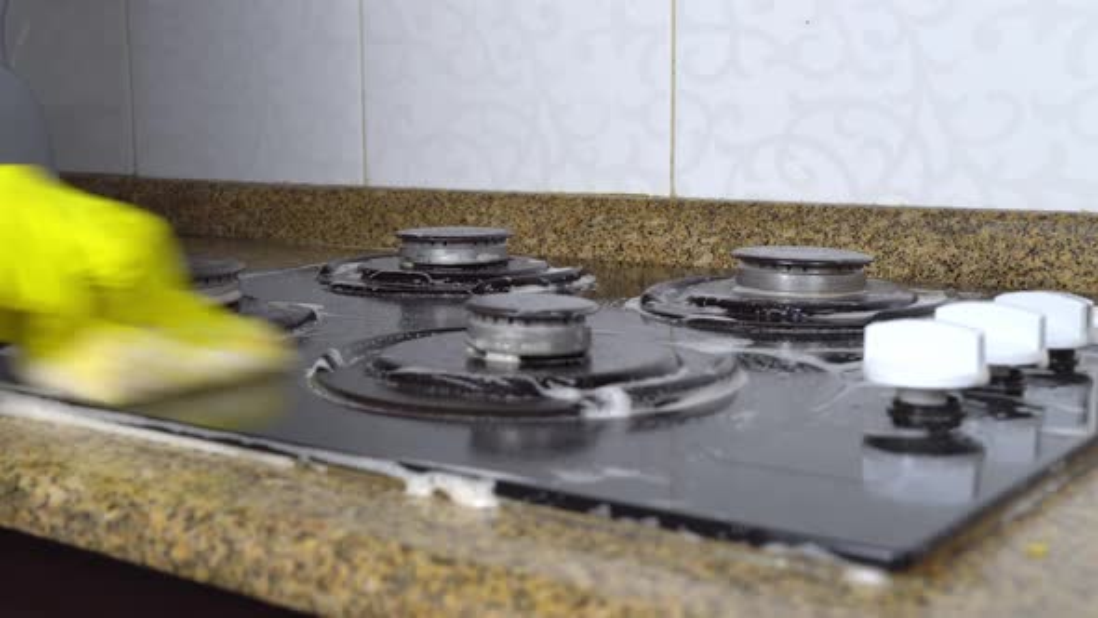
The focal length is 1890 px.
I want to know how far the white control knob located at 923,356 is from the camera. A rough figure will do. From where the picture was taken, the white control knob located at 923,356 is about 27 inches away.
Which one is farther, camera-wise: the burner cap located at 803,270 or the yellow sponge located at 151,362? Comparing the yellow sponge located at 151,362 and the burner cap located at 803,270, the more distant object is the burner cap.
Give me the direct distance from the yellow sponge located at 151,362 to the white control knob located at 923,356. A rough figure will do. The real-world distance between the yellow sponge located at 151,362 and the white control knob located at 923,356 is approximately 12 inches.
Give the depth of the stove burner located at 525,369 relative to the camera. A rough figure will do. The distance between the lens and the stove burner located at 525,369 is 30 inches.
Need depth of the surface at 183,363 from the camera. A rough figure will do. In camera coordinates, the surface at 183,363 has a depth of 30 inches.
I'd like the distance from the camera to the surface at 77,375. A rough figure will do. The depth at the surface at 77,375 is 30 inches.
What is the true 3D distance from the surface at 1063,229 to the burner cap located at 803,270? A rough figure will do. Measured in 3D, the distance from the surface at 1063,229 to the burner cap located at 803,270 is 8 inches.
